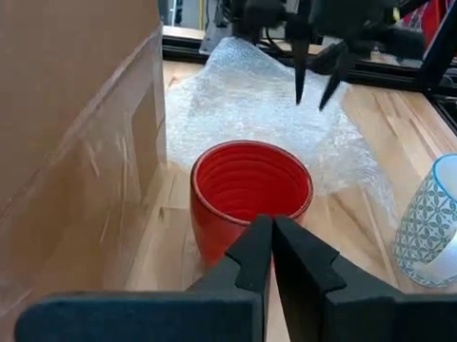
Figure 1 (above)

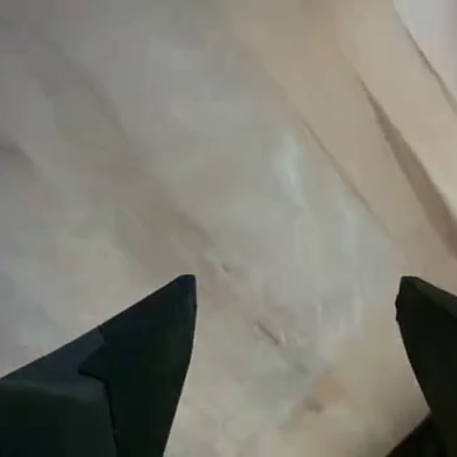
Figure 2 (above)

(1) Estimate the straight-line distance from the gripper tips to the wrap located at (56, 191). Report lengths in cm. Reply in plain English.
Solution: Something like 16.8 centimeters.
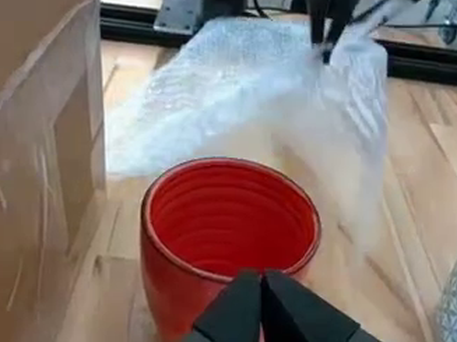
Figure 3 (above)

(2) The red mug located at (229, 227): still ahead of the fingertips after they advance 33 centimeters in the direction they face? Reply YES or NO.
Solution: NO
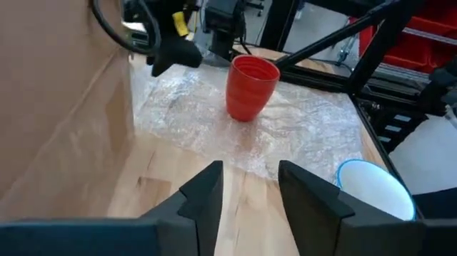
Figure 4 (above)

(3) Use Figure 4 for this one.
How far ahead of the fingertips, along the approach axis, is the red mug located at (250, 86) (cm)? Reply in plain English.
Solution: 30.0 centimeters more.
